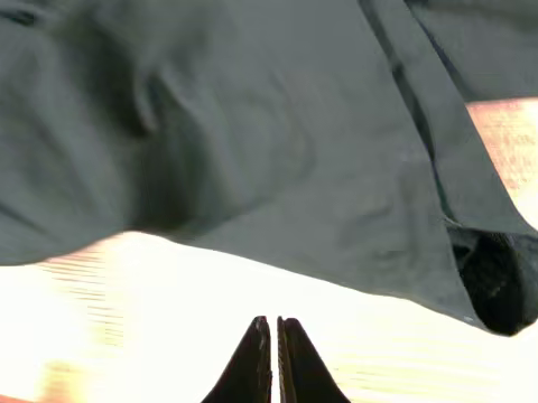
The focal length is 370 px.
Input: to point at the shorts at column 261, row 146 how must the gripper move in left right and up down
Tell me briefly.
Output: 0.013 m left and 0.008 m up in the gripper frame.
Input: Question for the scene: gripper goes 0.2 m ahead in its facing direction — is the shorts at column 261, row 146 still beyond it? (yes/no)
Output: No.
